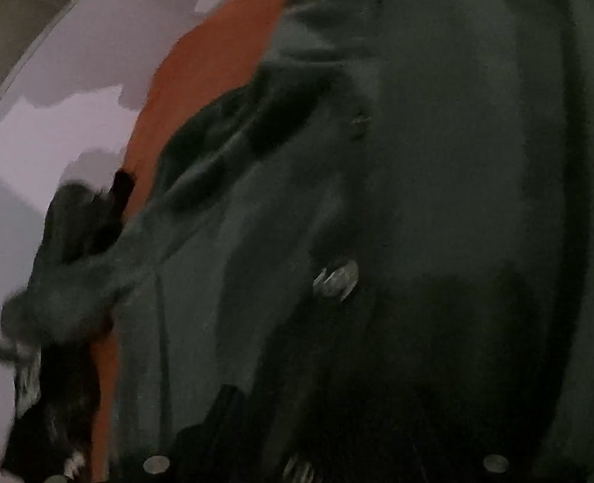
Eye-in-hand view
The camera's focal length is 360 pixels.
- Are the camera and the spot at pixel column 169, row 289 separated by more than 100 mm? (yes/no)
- Yes
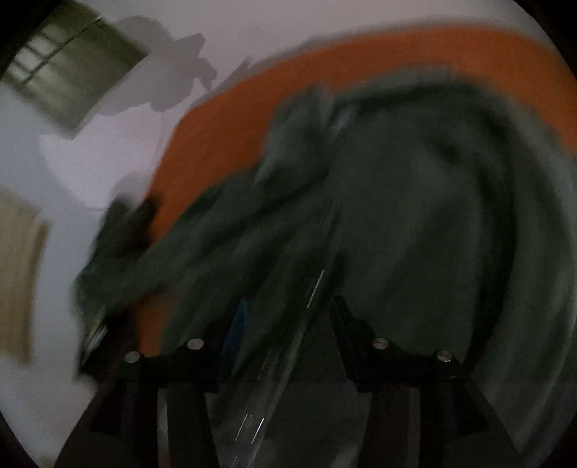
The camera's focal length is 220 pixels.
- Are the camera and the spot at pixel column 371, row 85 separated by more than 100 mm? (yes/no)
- Yes
